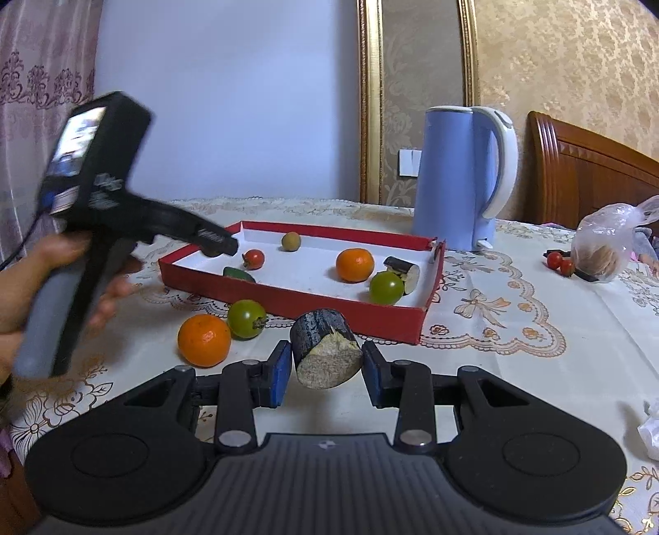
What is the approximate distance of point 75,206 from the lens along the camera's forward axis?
12.1 centimetres

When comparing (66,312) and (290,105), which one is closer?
(66,312)

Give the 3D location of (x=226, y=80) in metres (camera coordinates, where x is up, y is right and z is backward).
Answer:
(0.755, -0.387, -0.971)

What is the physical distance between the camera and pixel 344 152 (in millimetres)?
1043

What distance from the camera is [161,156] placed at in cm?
110.8

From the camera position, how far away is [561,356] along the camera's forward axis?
0.213 m

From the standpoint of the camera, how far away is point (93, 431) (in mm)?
47

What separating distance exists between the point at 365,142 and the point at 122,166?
0.899 meters

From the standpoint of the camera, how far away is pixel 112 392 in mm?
186

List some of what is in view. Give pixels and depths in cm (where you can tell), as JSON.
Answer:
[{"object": "blue kettle", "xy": [463, 177], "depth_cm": 42.1}, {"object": "green tomato", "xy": [246, 319], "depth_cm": 25.0}, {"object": "plastic bag", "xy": [606, 251]}, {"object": "tray", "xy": [371, 319], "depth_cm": 25.3}]

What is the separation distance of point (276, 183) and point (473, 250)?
84.0 cm

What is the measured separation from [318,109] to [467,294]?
0.925m

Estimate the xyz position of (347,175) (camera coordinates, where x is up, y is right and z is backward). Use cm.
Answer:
(36.4, 7.7, -107.5)

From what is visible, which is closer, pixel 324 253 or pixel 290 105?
pixel 324 253

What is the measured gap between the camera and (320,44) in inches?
34.90

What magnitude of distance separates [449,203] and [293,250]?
0.822 feet

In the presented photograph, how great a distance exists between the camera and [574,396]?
16.8cm

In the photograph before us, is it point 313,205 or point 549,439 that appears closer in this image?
point 549,439
